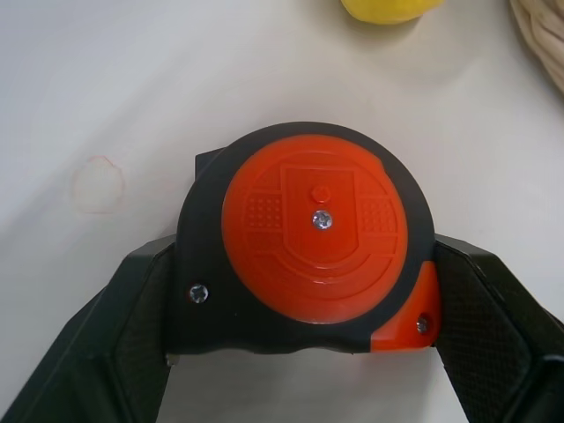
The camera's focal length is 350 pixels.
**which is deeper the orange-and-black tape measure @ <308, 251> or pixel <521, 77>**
That would be pixel <521, 77>.

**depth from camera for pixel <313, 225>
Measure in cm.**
Somewhere near 7.7 cm.

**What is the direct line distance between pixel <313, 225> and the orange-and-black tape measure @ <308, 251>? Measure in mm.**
Roughly 6 mm in a straight line.

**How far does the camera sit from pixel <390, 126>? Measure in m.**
The depth is 0.133 m.

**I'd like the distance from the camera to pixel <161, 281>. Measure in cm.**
Estimated at 7.4 cm.

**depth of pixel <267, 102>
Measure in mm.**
Around 131 mm.

